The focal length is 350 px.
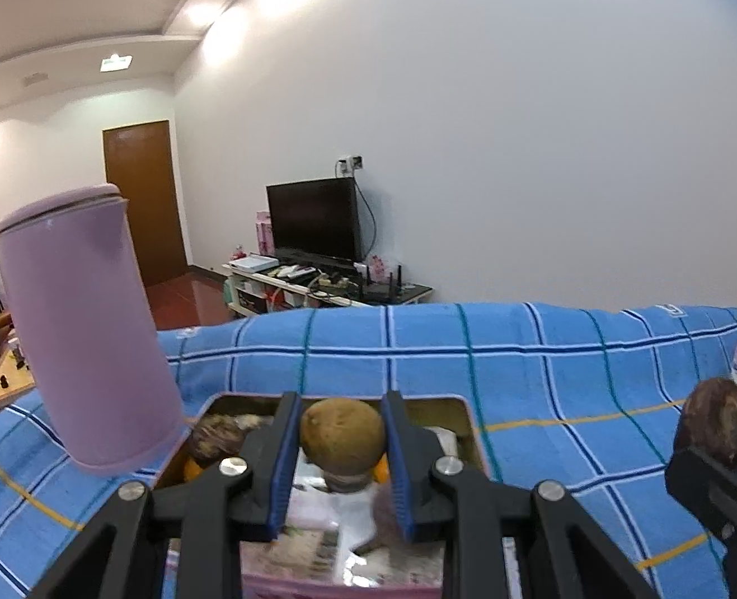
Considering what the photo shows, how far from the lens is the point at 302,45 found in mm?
1710

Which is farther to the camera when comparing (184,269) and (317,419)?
(184,269)

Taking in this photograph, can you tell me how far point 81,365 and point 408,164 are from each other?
1572 millimetres

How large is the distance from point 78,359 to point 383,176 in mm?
1642

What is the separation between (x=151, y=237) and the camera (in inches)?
140.04

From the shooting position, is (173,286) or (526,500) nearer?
(526,500)

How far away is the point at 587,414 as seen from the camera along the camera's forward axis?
10.22 inches

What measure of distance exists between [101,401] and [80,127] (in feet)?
14.513

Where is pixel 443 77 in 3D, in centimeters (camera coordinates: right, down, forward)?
(34.6, -97.4, 125.5)

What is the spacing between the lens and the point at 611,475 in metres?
0.186

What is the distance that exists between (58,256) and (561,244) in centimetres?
139.8

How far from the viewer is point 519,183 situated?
121.3 centimetres

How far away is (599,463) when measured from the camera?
0.202 metres

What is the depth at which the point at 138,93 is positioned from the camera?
296.3 cm

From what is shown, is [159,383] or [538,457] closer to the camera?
[538,457]

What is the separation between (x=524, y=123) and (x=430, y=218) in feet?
2.057

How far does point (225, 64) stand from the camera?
2.335m

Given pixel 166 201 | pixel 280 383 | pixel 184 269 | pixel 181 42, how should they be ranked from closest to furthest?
1. pixel 280 383
2. pixel 181 42
3. pixel 166 201
4. pixel 184 269

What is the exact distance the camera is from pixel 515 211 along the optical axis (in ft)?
4.140

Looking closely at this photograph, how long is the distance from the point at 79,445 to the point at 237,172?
2846 mm

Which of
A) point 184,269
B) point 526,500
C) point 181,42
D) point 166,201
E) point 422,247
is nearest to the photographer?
point 526,500

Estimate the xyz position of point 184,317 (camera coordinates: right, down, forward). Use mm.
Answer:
(-1590, 146, 2665)

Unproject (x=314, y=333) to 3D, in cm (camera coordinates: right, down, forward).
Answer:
(-5.3, 3.4, 33.6)
